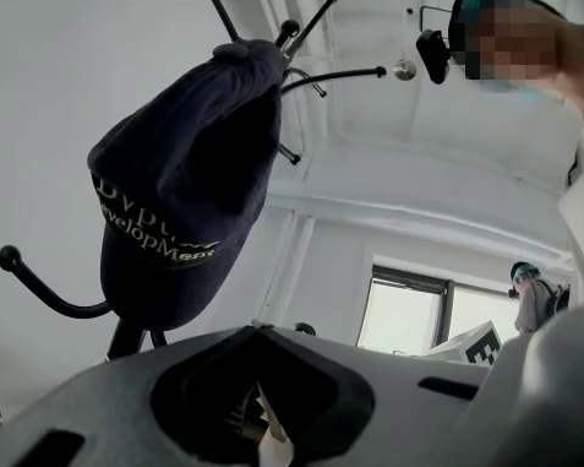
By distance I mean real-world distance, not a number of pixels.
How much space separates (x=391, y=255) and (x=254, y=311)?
4.452 ft

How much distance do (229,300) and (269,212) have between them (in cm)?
91.8

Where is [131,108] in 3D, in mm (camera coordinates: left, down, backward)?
(596, -504, -468)

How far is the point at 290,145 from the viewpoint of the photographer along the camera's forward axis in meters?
1.997

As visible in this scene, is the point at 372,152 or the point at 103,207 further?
the point at 372,152

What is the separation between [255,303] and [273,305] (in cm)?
15.4

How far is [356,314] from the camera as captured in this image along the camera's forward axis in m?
1.512

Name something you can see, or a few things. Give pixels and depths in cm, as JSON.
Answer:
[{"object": "cap", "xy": [183, 206], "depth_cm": 6.3}]

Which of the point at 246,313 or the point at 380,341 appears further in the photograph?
the point at 380,341

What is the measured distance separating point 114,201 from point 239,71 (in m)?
0.092

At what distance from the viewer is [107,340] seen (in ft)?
1.596

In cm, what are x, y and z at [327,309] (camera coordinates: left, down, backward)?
(-31.4, 63.9, -152.2)

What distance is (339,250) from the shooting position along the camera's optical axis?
1736 millimetres

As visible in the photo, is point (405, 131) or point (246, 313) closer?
point (246, 313)

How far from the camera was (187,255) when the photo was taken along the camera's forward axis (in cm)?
9.0

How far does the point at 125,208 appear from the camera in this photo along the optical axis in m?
0.073

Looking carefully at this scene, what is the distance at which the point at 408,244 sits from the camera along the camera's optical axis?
5.763 feet

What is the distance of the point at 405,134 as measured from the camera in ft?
6.705
